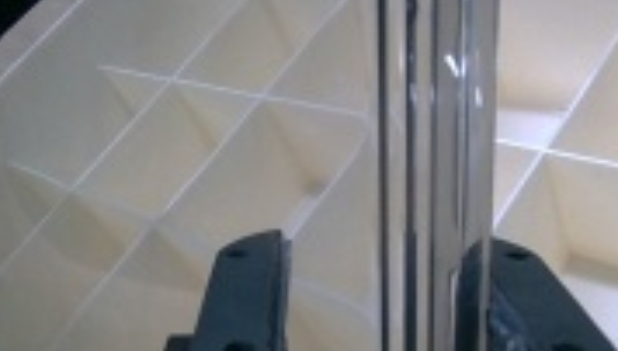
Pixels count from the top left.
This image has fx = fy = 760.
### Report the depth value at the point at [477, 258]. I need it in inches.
3.2 in

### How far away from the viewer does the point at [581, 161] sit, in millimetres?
202 mm

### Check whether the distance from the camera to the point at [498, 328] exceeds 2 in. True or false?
true

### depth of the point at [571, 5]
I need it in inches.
9.9 in

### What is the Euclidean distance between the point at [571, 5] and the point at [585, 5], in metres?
0.005 m

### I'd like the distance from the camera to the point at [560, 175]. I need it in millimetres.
212 mm

